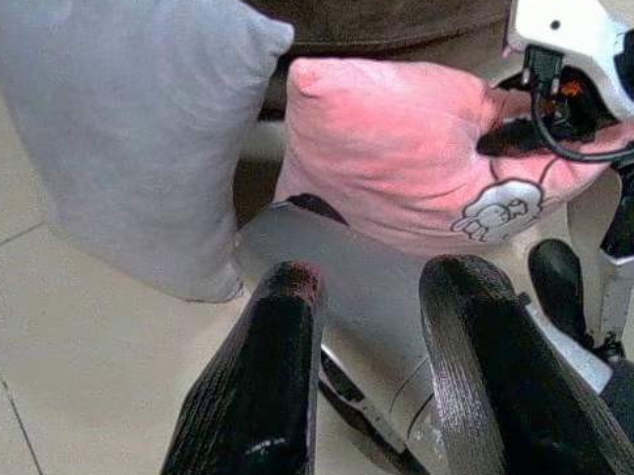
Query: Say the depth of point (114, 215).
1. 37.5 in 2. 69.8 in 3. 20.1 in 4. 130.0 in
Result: 3
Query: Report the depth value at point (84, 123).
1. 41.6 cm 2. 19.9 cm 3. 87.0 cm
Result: 1
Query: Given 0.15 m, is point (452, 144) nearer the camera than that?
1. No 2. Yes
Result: 1
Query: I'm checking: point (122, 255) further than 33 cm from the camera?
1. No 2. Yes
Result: 2
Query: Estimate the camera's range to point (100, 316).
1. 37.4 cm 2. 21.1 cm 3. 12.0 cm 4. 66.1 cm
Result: 4
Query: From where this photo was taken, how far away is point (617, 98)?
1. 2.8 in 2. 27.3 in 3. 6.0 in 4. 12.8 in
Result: 4
